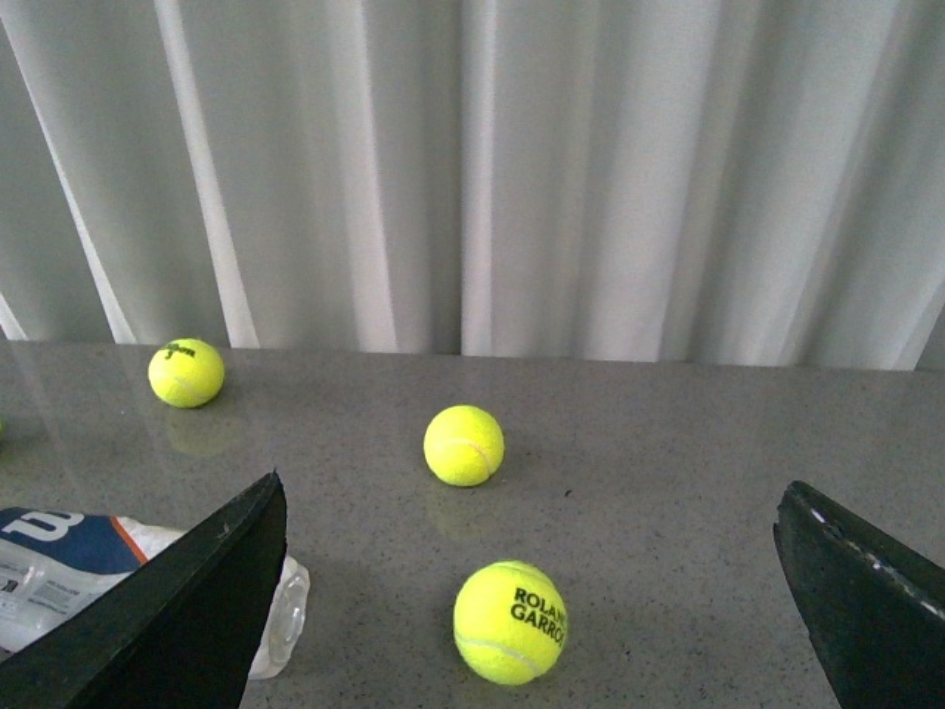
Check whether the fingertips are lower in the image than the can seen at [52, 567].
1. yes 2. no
2
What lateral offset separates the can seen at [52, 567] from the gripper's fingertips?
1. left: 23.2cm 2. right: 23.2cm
1
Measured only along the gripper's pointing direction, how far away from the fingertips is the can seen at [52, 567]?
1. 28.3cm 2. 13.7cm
2
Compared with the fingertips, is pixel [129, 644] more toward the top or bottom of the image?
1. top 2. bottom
2
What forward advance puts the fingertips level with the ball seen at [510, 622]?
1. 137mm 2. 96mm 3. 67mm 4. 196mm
1
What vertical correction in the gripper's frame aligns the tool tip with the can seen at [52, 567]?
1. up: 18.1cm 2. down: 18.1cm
2
